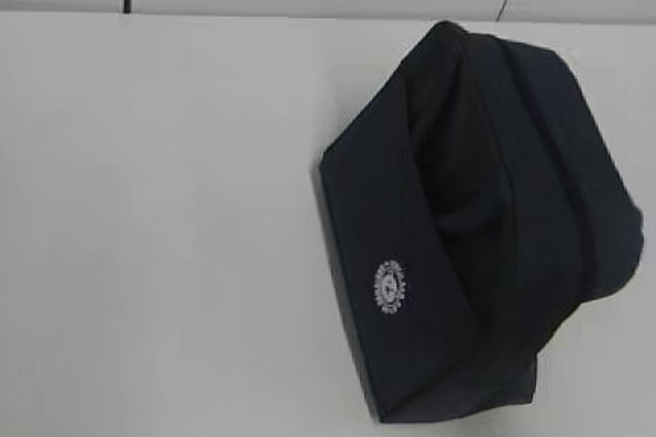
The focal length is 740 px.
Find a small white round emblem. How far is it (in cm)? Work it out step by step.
Pixel: (392, 287)
Edge pixels: (390, 260), (390, 314)
Apparent size = 314 - 260 = 54 px
Real size ≈ 3.1 cm
Distance = focal length * real size / apparent size = 740 * 3.1 / 54 = 42.5 cm
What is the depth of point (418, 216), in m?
0.427
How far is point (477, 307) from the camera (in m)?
0.383
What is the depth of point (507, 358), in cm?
38.5
